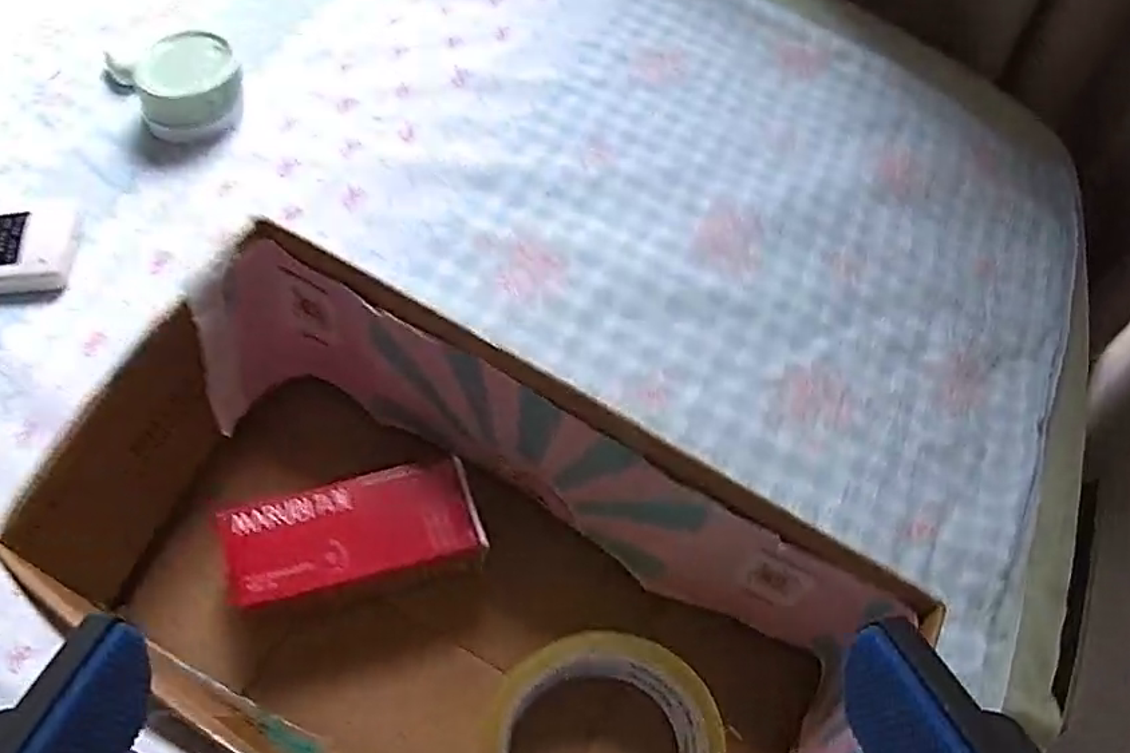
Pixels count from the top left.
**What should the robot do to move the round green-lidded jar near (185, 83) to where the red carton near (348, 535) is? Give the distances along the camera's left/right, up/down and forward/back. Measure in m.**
right 0.127 m, down 0.243 m, back 0.125 m

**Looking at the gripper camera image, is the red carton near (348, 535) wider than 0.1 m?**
no

